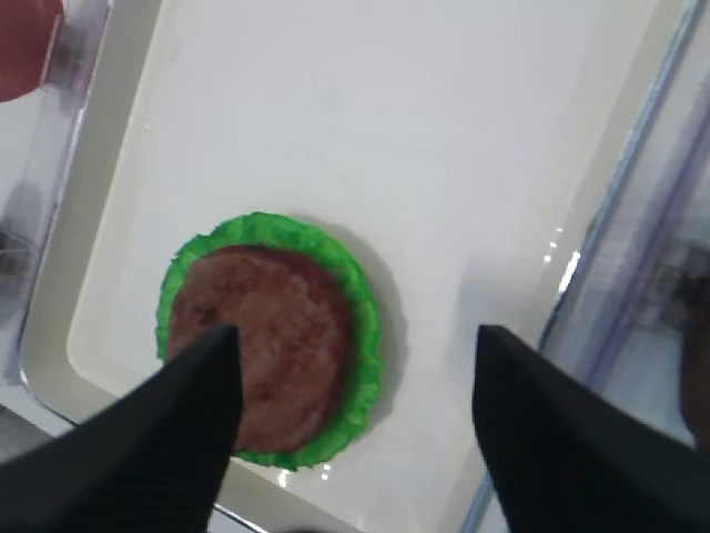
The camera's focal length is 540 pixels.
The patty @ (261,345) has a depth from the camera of two hundred twenty-five millimetres.
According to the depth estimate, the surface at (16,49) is two hundred seventy-four millimetres from the camera.
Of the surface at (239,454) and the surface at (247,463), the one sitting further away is the surface at (247,463).
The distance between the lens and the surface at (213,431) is one hundred two millimetres.
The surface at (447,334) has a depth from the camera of two hundred fifty-one millimetres.
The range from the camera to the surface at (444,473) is two hundred fifty-six millimetres.
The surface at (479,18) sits two hundred thirty-nine millimetres from the camera.
